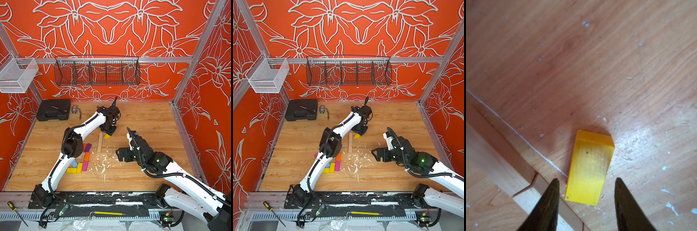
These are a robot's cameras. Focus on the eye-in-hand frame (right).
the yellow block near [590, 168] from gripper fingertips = 1 centimetre
